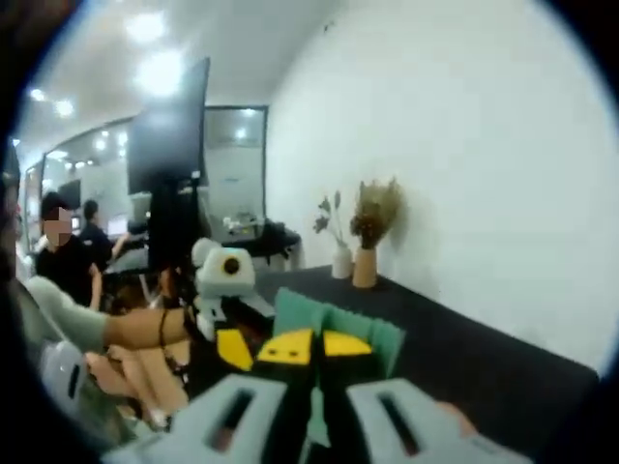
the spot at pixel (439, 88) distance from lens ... 41.8 cm
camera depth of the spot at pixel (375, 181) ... 75.9 cm
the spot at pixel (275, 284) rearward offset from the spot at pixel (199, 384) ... 46.0 cm
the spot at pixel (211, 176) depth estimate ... 220.6 cm
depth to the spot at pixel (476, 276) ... 41.9 cm
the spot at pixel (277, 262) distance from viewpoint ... 225.4 cm
